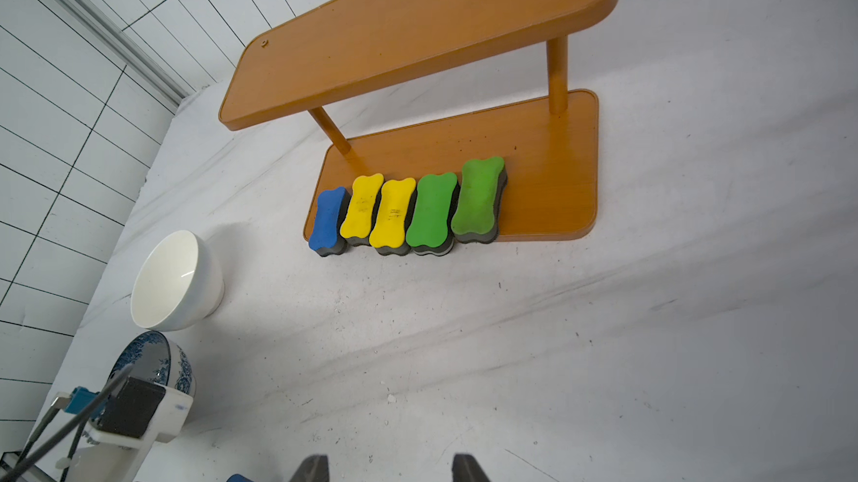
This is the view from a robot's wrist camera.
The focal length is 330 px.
Tell me how to nudge the arm so it's aiming right at the whiteboard erasers.
Answer: right by 3.6 cm; up by 1.1 cm
How far does the hand need to go straight ahead to be even with the white bowl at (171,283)?
Answer: about 32.2 cm
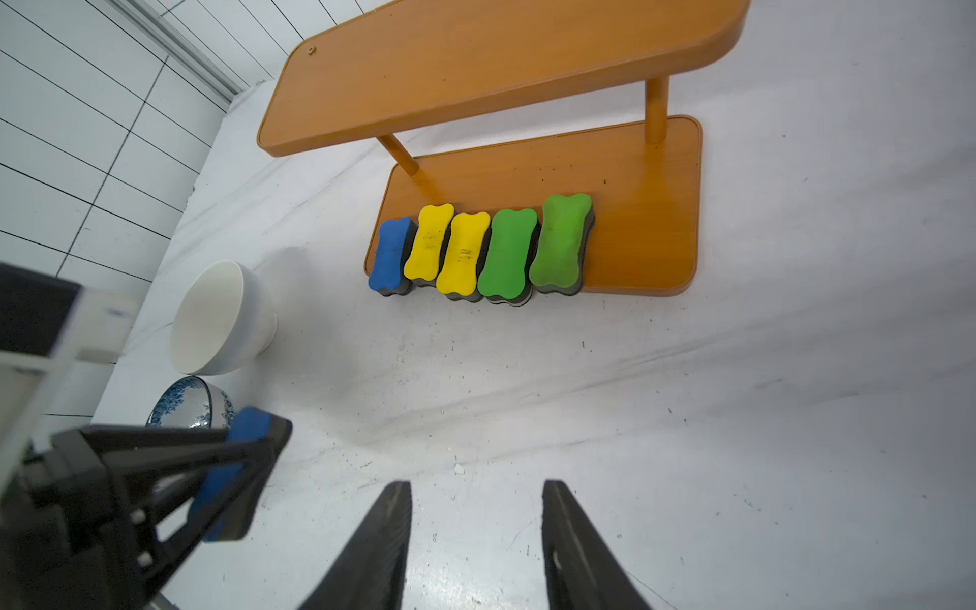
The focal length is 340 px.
How far does the hand need to go straight ahead to be even with the blue eraser?
Answer: about 24.5 cm
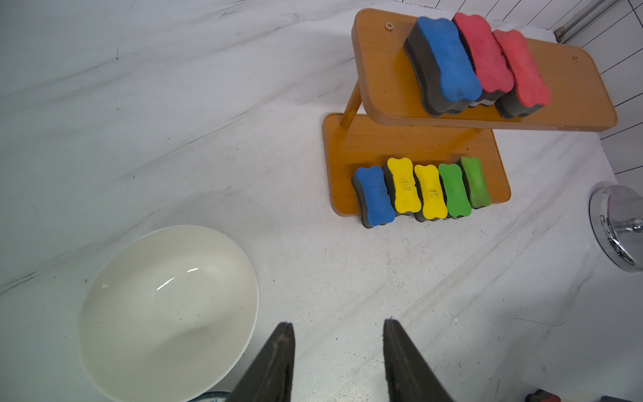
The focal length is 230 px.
How far does the hand need to go straight ahead to be even with the white bowl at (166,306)?
Answer: about 9.0 cm
